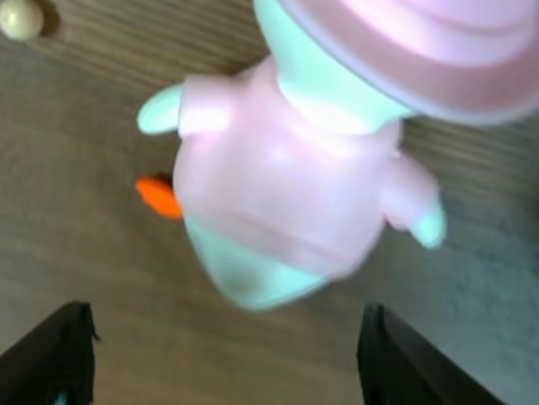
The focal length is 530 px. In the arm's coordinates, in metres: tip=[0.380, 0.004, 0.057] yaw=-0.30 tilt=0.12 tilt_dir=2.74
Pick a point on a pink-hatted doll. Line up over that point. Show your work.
Pink-hatted doll: at (415, 25)
Going straight down, the gripper lands at: (241, 234)
Offset right in the picture ~ 0.030 m
Offset up in the picture ~ 0.050 m
Picture right, in the arm's axes = (cos(yaw), sin(yaw)) = (cos(-0.30), sin(-0.30)) = (0.955, -0.296)
Picture up, in the arm's axes = (-sin(yaw), cos(yaw)) = (0.296, 0.955)
Move = offset right * picture right + offset up * picture up = 0.030 * (0.955, -0.296) + 0.050 * (0.296, 0.955) = (0.043, 0.039) m
New position = tip + move = (0.380, 0.004) + (0.043, 0.039) = (0.423, 0.043) m
Length of the move = sqrt(0.043**2 + 0.039**2) = 0.058 m
Lined up before the move (within 0.02 m)? 0.058 >= 0.02, so no
